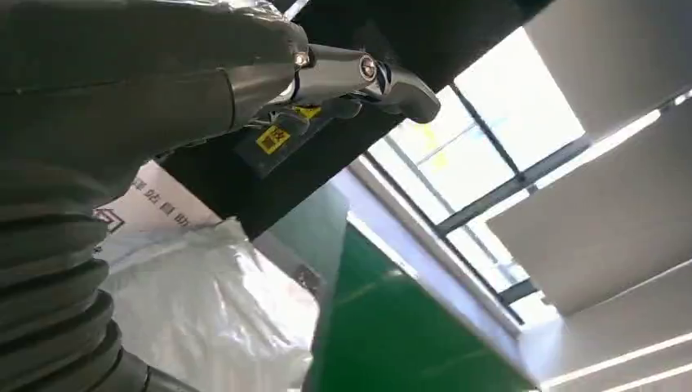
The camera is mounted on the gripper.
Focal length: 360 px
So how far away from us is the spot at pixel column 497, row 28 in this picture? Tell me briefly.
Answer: The camera sees the spot at pixel column 497, row 28 at a depth of 28.1 centimetres.
